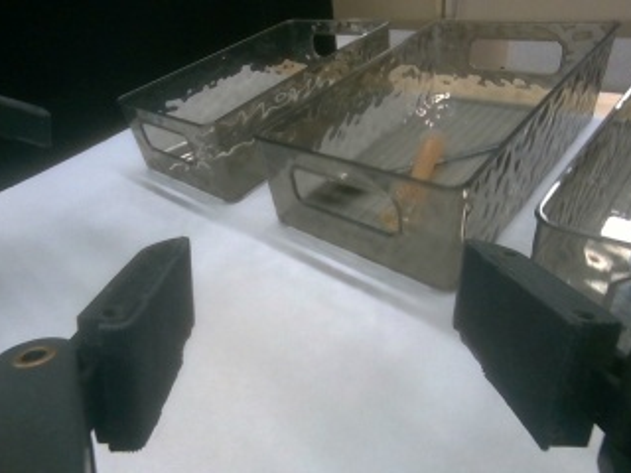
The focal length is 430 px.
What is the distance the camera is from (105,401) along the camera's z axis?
2.54 inches

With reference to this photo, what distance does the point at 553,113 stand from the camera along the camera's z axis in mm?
287

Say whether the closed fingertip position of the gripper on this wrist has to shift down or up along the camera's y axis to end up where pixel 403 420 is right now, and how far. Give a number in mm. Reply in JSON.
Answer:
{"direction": "down", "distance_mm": 81}

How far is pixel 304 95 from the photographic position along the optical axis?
0.39 m

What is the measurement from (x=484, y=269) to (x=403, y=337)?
0.16 metres

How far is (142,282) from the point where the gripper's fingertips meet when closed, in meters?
0.05

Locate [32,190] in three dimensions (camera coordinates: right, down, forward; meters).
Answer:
(-0.317, -0.052, 0.456)

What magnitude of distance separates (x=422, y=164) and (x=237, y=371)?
0.21 m

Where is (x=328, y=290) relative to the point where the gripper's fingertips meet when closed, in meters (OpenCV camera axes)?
(0.007, 0.028, 0.165)

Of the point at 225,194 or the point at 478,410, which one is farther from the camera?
the point at 225,194

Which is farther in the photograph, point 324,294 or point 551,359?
point 324,294

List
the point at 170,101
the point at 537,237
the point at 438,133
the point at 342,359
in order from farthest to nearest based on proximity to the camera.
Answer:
the point at 170,101 → the point at 438,133 → the point at 342,359 → the point at 537,237

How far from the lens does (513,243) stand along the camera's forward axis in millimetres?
286

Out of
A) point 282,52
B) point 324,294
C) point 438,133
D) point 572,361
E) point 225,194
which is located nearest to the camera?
point 572,361

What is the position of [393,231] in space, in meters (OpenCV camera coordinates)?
(0.046, -0.003, 0.259)

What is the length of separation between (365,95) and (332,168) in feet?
0.50

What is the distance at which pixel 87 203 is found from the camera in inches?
16.34

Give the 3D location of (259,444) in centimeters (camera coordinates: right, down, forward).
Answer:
(-2.7, 10.1, 20.6)

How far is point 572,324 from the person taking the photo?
6.7 cm

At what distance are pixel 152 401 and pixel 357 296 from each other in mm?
206

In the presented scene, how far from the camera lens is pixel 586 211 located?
0.934ft

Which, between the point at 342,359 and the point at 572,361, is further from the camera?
the point at 342,359

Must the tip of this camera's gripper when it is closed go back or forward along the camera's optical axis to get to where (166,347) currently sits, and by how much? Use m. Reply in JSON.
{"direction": "back", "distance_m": 0.035}

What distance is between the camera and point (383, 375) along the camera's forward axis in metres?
0.23

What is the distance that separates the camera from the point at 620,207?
29.4 centimetres

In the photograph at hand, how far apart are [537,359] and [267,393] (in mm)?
176

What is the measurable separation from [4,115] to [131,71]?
0.76 metres
